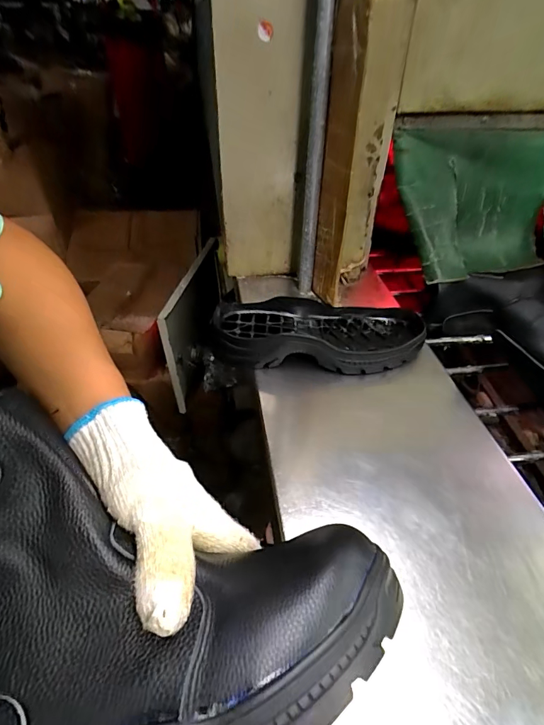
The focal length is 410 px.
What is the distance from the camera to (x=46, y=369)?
0.32 metres

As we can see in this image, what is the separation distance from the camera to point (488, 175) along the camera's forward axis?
625 millimetres

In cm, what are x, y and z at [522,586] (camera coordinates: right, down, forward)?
(19.5, 17.4, 31.8)

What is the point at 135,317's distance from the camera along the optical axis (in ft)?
3.71

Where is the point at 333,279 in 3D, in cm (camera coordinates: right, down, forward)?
(8.7, -11.8, 58.4)

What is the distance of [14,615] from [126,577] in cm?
5.5

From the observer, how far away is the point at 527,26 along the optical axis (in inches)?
21.89

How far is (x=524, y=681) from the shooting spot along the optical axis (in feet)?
0.89

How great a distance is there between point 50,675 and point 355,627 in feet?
0.49

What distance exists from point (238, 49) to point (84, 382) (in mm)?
493

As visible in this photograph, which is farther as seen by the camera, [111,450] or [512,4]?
[512,4]

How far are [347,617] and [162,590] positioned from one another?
97 millimetres

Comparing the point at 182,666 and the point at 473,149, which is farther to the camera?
the point at 473,149

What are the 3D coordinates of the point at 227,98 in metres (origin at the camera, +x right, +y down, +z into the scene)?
(-0.076, -0.449, 0.698)

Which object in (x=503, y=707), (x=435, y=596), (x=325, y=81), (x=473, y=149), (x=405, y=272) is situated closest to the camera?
(x=503, y=707)

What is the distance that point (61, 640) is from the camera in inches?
7.90

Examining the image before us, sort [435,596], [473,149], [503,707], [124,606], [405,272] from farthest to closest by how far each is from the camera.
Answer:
[405,272] → [473,149] → [435,596] → [503,707] → [124,606]

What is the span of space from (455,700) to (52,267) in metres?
0.43

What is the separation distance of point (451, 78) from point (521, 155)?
0.498ft

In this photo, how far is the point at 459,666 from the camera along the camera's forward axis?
0.28 meters

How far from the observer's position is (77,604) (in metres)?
0.21

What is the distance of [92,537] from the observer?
0.711 feet
